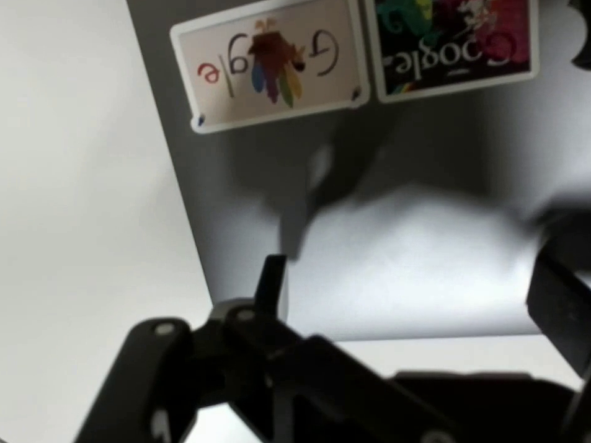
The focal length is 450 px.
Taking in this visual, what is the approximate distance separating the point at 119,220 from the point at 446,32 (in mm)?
160

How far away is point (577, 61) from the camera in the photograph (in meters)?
0.14

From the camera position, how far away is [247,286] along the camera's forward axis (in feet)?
0.68

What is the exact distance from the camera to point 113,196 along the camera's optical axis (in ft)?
0.69

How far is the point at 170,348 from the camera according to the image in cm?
10.1

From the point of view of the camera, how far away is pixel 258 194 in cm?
18.6

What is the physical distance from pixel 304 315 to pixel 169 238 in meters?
0.07

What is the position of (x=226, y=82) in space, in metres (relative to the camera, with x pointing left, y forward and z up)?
(0.025, 0.169, 0.051)

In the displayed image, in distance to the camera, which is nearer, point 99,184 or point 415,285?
point 415,285

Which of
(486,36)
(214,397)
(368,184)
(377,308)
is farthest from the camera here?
(377,308)

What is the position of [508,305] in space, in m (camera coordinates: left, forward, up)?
(-0.087, 0.179, -0.034)

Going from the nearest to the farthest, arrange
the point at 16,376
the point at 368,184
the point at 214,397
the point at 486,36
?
the point at 214,397 → the point at 486,36 → the point at 368,184 → the point at 16,376

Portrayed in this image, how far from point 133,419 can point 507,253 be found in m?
0.14

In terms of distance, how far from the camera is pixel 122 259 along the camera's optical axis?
22.5cm

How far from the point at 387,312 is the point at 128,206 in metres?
0.12

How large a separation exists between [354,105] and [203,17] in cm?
6.1

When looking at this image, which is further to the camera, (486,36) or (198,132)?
(198,132)

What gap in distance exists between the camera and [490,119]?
151 mm

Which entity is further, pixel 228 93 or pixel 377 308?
pixel 377 308

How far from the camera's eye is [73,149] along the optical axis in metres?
0.21

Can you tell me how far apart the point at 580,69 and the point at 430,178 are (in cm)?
5.8

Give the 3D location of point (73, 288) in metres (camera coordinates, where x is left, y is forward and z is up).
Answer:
(0.113, 0.241, -0.034)

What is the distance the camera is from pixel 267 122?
0.562 feet
